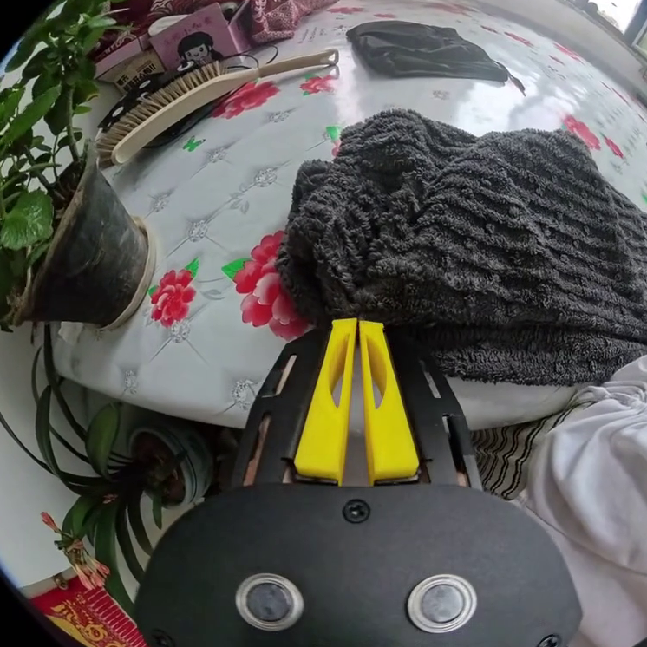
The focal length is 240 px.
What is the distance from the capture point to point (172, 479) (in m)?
0.600

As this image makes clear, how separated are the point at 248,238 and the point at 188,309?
0.401 ft

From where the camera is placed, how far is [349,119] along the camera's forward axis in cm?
31.9

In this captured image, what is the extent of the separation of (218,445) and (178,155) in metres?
0.986

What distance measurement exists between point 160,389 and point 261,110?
50.0 cm

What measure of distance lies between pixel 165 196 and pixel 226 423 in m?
0.389

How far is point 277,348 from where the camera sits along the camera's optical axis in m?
0.273

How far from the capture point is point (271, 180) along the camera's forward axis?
319 millimetres

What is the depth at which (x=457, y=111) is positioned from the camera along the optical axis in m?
0.297

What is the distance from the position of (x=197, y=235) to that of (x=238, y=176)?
0.109 metres

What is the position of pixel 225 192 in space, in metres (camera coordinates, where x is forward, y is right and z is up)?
(0.331, -0.156, 0.195)

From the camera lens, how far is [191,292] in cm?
31.1

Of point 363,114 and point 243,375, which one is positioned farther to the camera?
point 363,114

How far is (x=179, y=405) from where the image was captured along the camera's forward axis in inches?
11.59

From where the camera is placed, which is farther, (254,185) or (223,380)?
(254,185)

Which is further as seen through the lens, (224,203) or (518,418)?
(224,203)

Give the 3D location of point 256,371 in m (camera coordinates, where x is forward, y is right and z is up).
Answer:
(0.274, -0.078, -0.054)

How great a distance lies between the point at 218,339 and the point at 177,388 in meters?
0.094

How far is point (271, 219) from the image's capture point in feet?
1.013

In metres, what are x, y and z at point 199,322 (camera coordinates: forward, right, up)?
(0.299, -0.162, 0.001)

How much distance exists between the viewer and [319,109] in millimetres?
333
